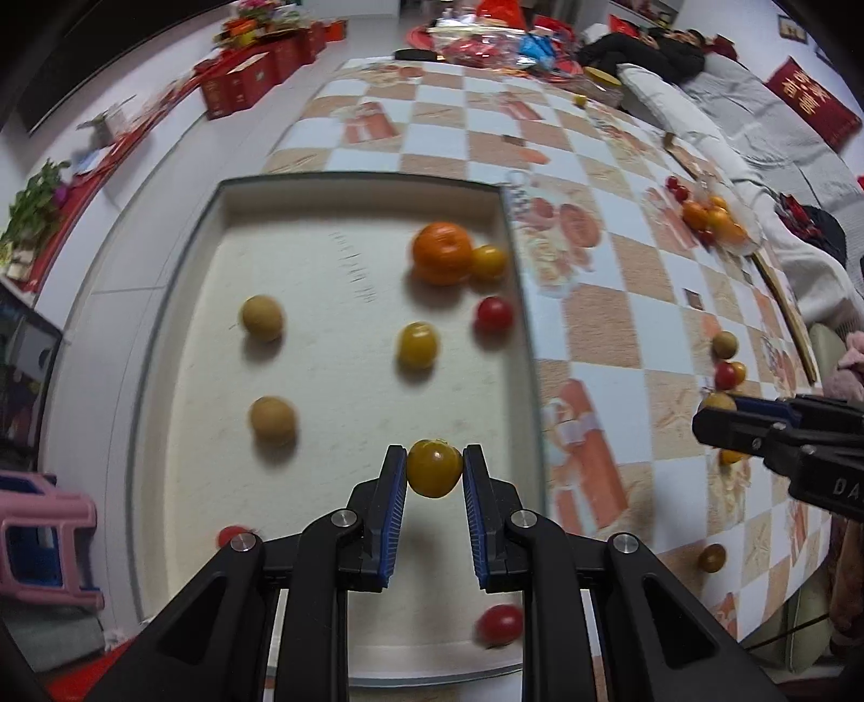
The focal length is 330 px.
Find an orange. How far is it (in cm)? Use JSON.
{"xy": [443, 252], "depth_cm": 17.9}
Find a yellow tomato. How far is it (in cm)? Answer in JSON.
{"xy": [433, 467], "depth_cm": 11.4}
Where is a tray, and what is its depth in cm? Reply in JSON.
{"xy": [521, 303], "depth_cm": 17.6}
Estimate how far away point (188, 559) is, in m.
0.126
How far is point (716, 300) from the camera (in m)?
0.250
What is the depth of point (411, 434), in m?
0.171
